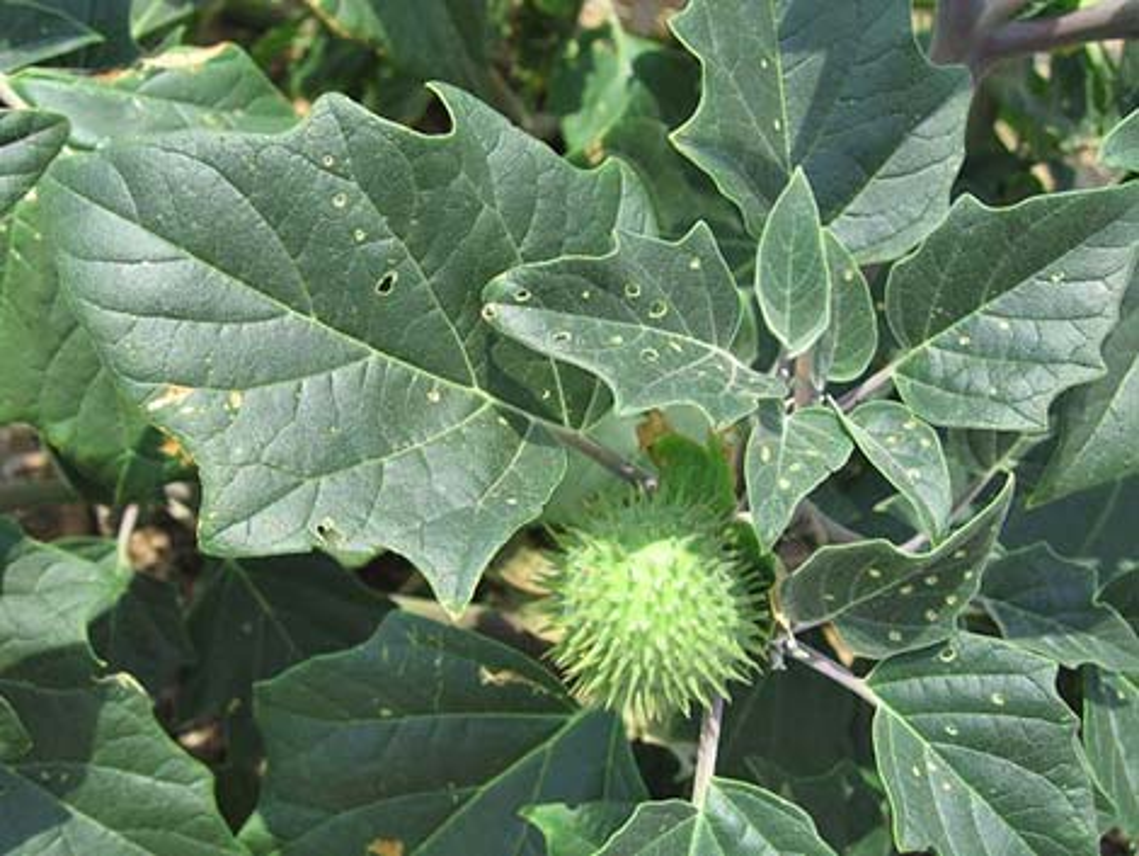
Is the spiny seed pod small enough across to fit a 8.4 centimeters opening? yes
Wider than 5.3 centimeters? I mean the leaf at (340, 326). yes
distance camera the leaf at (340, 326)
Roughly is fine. Roughly 42 centimeters from the viewpoint.
